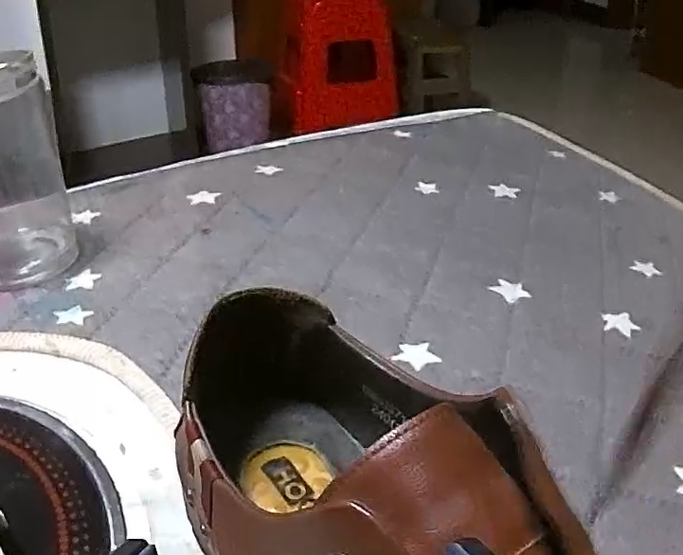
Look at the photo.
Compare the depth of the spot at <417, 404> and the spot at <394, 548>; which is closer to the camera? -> The spot at <394, 548>
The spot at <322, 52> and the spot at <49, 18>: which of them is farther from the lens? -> The spot at <322, 52>
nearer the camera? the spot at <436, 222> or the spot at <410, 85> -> The spot at <436, 222>
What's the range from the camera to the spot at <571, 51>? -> 376 cm
